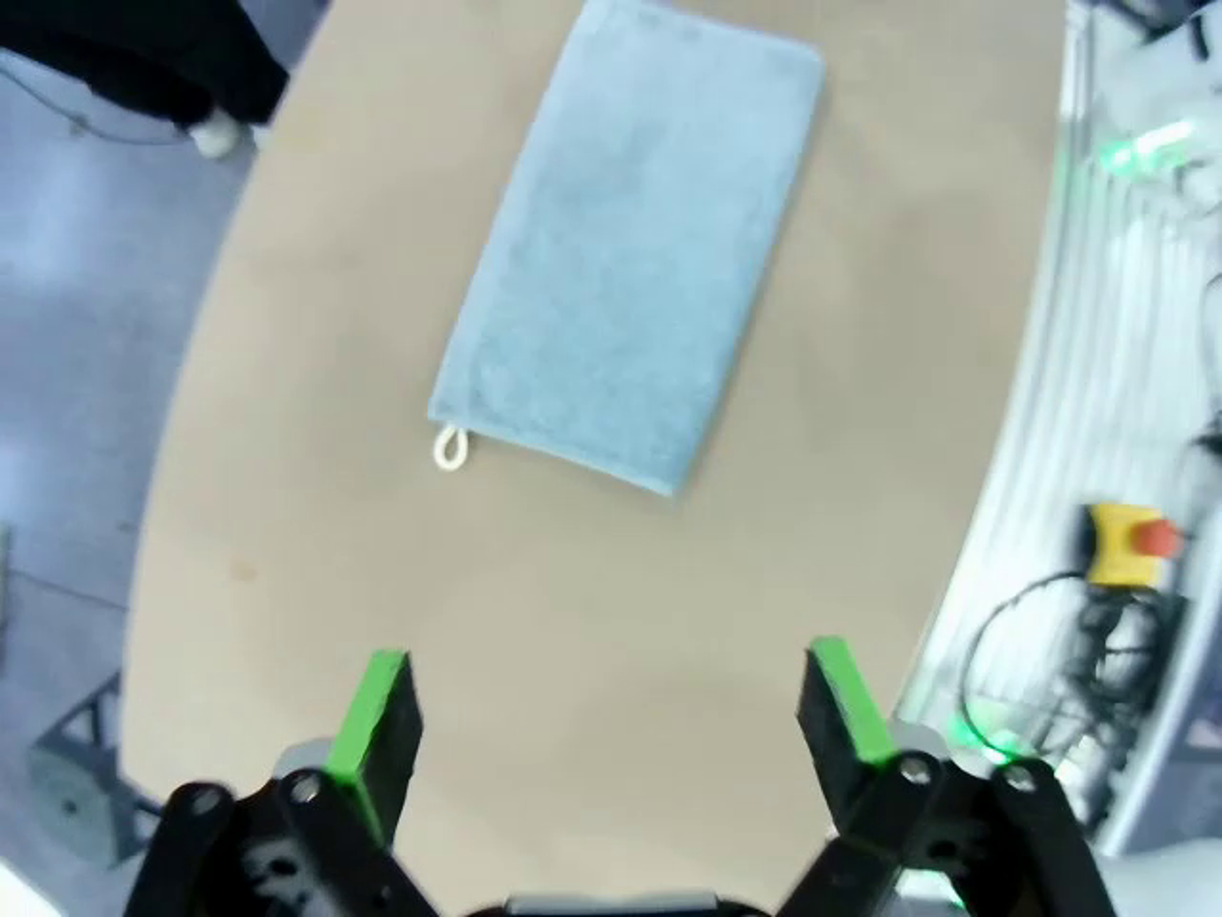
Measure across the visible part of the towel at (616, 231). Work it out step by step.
Actual size ≈ 18.7 cm
Endpoints: (504, 193), (760, 282)
Apparent size = sqrt((760 - 504)^2 + (282 - 193)^2) = 271 px
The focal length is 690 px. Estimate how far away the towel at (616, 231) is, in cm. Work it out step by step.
Depth = focal length * actual size / apparent size = 690 * 18.7 / 271 = 47.6 cm
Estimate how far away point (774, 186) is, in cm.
44.8
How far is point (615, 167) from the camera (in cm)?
44.8
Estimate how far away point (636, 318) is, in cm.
45.6
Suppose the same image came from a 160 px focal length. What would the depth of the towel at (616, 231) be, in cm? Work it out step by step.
Depth = focal length * actual size / apparent size = 160 * 18.7 / 271 = 11.0 cm
